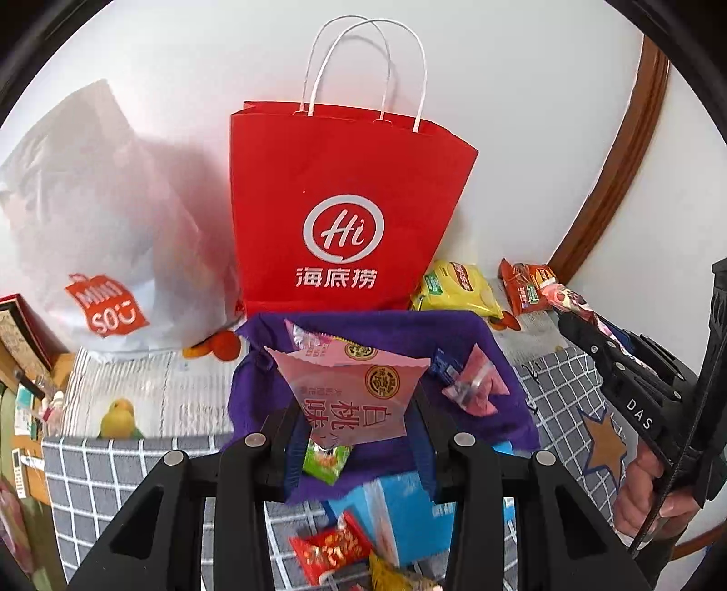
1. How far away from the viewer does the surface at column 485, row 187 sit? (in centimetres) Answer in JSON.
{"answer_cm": 38.8}
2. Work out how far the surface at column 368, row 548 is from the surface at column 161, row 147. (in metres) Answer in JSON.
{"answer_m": 0.481}
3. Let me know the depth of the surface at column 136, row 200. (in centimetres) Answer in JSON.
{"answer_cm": 16.4}
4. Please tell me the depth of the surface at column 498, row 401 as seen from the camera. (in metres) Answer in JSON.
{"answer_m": 0.323}
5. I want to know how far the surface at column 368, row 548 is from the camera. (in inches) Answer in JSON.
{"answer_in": 7.8}
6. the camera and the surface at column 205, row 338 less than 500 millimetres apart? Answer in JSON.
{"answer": true}
